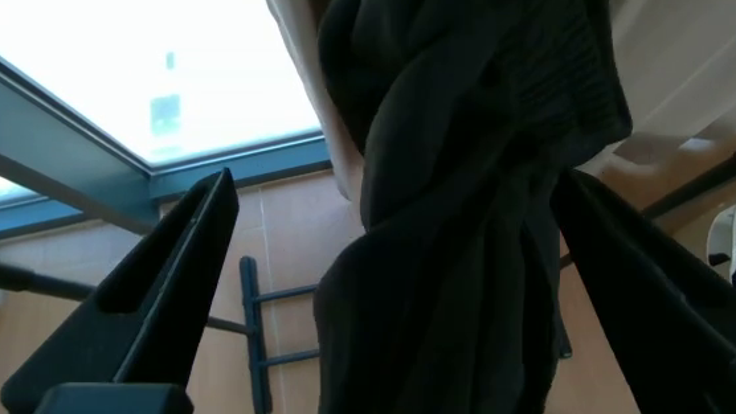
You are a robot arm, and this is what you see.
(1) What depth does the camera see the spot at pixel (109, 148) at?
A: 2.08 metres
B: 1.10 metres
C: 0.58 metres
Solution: B
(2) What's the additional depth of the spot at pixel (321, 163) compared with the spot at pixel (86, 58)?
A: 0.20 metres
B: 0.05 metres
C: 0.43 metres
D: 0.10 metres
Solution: C
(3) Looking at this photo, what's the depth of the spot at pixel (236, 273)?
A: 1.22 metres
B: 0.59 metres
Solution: A
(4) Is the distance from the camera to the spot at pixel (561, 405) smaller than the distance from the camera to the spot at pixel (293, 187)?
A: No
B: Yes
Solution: B
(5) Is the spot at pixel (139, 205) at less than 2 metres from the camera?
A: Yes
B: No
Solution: A
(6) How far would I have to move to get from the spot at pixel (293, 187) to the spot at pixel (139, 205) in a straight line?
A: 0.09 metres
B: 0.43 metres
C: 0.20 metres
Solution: B
